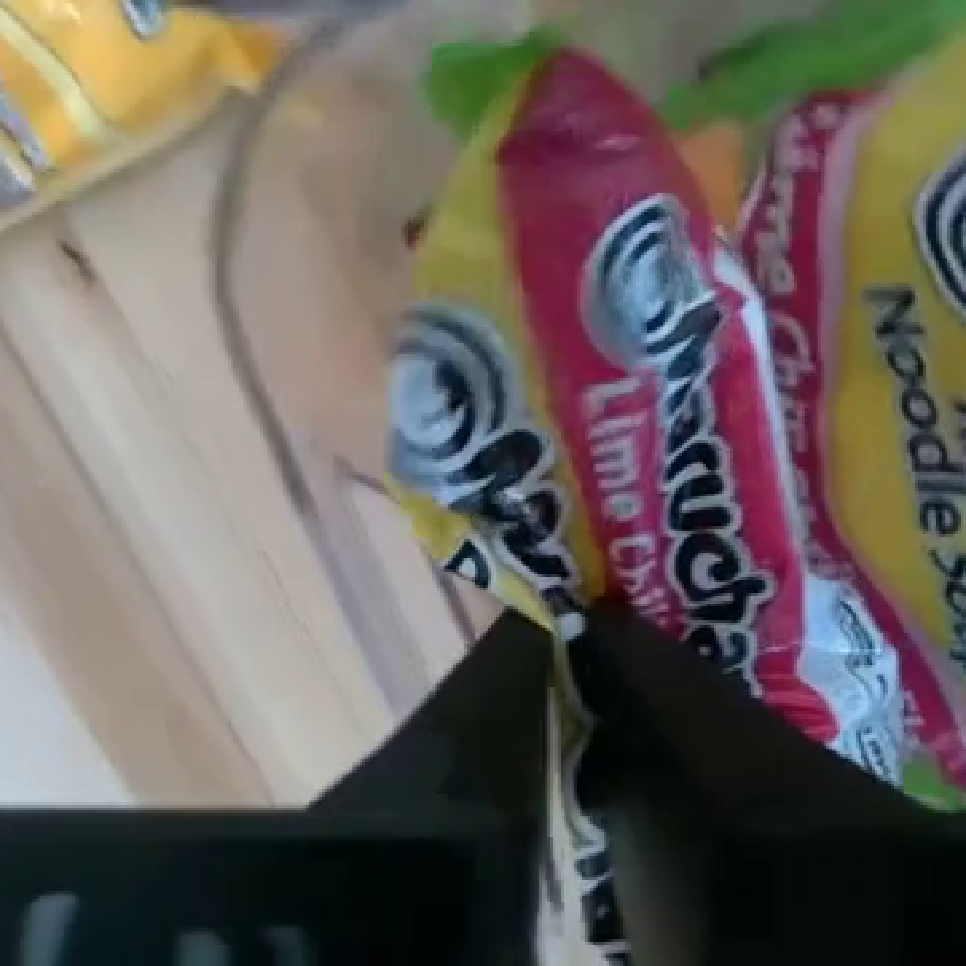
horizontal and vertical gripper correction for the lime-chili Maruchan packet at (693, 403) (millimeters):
12 to the right and 32 up
